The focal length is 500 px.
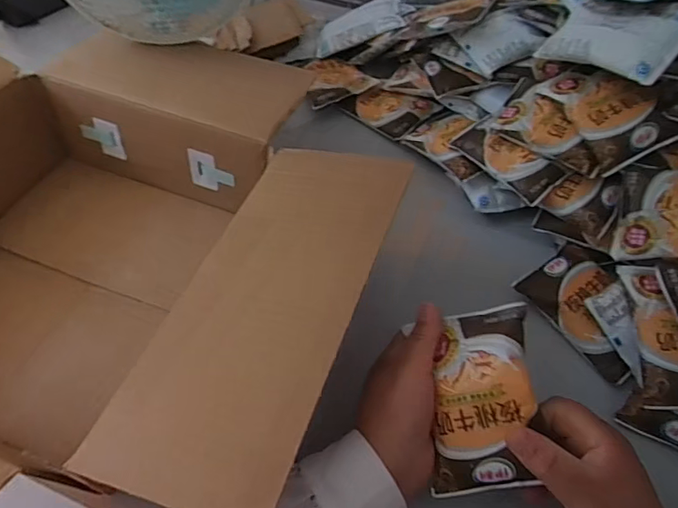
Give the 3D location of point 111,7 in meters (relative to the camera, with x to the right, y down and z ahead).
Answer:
(-0.232, -0.253, 0.534)

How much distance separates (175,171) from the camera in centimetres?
55.3

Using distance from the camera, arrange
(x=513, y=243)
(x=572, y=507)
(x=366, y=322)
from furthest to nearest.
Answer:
(x=366, y=322)
(x=513, y=243)
(x=572, y=507)

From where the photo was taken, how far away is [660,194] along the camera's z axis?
45.3 centimetres

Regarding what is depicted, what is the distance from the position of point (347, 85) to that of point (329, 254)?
38.5 cm

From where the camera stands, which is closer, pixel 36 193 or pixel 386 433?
pixel 386 433

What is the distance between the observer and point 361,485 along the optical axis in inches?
13.01

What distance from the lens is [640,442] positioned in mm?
403

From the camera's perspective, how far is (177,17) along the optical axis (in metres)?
0.546

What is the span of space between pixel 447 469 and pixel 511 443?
57 millimetres

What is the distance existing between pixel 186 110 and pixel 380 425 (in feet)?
1.203

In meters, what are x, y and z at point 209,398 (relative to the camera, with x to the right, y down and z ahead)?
(-0.084, 0.095, 0.335)

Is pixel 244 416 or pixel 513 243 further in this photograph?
pixel 513 243

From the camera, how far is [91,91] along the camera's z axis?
52.8 centimetres

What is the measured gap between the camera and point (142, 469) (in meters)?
0.308

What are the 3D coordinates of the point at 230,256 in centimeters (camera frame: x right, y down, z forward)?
(-8.5, 0.2, 40.6)

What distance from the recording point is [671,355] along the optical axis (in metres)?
0.404

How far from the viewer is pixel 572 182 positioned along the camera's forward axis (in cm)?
50.8

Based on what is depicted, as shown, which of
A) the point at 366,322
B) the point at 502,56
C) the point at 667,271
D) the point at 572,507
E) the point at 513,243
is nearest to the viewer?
the point at 572,507

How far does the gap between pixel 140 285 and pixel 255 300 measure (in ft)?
0.656

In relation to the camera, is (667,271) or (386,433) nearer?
(386,433)

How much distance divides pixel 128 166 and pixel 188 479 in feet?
1.285

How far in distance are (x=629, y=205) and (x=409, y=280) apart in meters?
0.265
